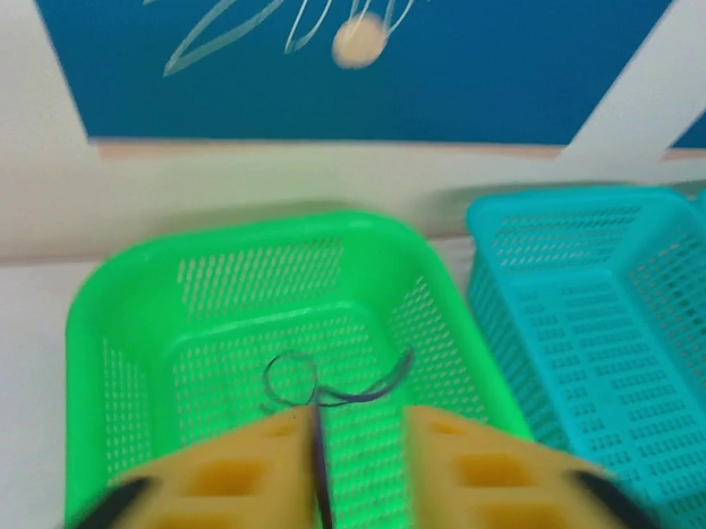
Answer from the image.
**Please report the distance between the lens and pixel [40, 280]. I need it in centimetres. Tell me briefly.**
It's about 38.5 cm away.

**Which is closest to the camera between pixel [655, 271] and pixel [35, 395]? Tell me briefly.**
pixel [35, 395]

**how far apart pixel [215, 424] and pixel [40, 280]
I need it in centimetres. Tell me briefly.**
Roughly 20.4 cm.

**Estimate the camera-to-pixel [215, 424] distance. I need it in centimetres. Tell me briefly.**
Roughly 34.1 cm from the viewpoint.

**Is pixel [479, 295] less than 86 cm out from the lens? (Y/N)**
Y

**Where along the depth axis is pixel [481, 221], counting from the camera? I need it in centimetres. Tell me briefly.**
Maybe 38.1 cm.

